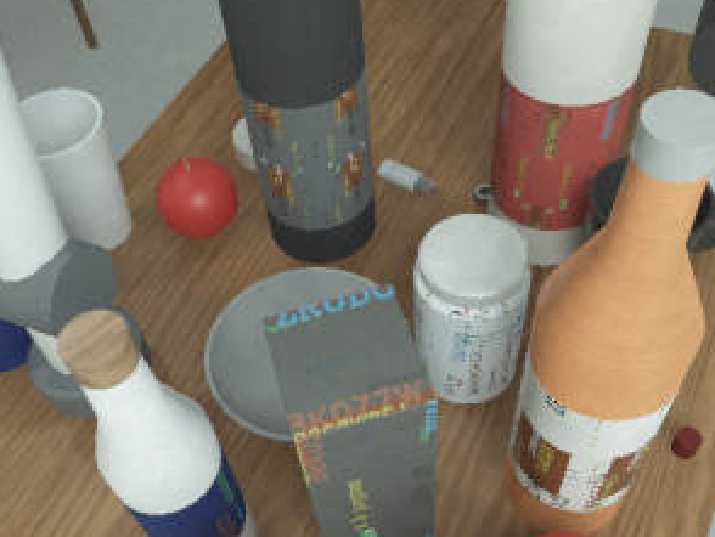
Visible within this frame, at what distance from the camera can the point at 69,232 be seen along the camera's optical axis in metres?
0.66

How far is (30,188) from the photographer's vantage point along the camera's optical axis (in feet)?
1.50

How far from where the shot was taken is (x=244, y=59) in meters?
0.52

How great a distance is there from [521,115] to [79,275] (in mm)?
301

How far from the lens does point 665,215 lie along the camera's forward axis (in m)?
0.31

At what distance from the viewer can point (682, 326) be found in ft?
1.15

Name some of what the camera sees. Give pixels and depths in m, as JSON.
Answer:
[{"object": "box", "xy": [361, 426], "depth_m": 0.352}, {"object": "cup", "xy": [79, 168], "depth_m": 0.606}]

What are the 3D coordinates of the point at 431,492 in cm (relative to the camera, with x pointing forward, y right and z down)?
(42.7, 4.0, 12.1)

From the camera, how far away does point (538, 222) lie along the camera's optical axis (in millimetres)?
605

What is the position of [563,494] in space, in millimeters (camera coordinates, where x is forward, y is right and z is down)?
(456, 118, 130)

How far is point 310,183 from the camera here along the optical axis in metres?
0.59

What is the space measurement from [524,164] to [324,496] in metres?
0.29

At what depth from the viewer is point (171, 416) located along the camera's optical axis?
1.245 feet

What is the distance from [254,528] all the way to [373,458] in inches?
6.49
